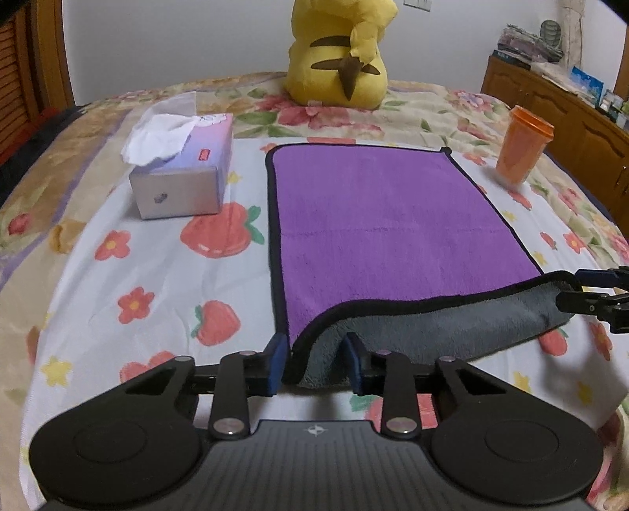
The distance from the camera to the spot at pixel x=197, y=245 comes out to 24.2 cm.
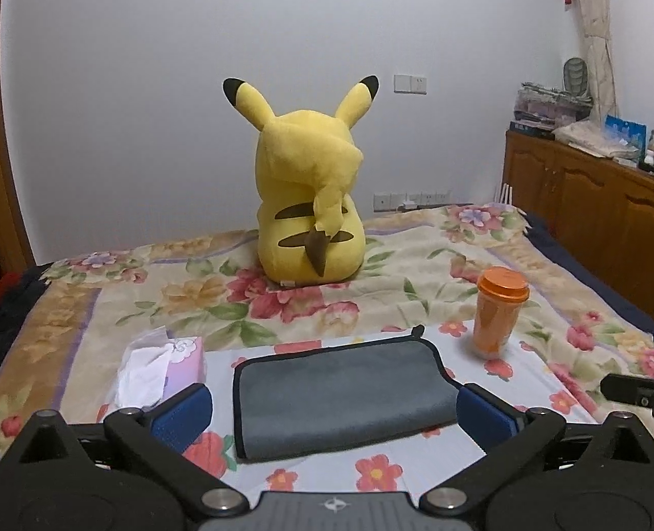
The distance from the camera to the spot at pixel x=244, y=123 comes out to 158.1 cm.
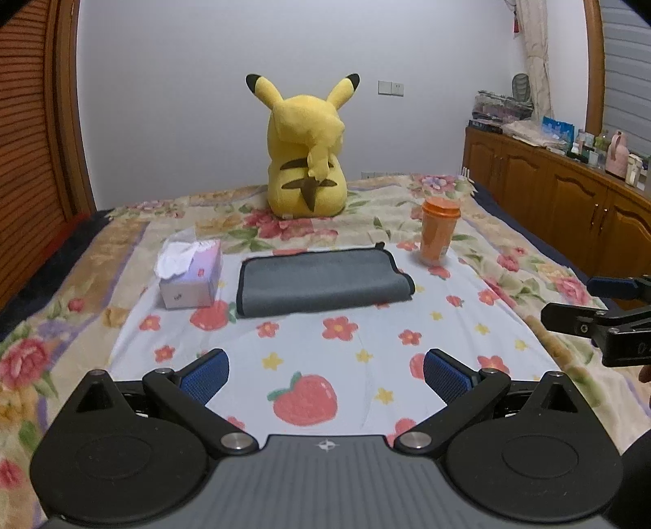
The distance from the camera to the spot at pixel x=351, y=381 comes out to 36.9 cm.
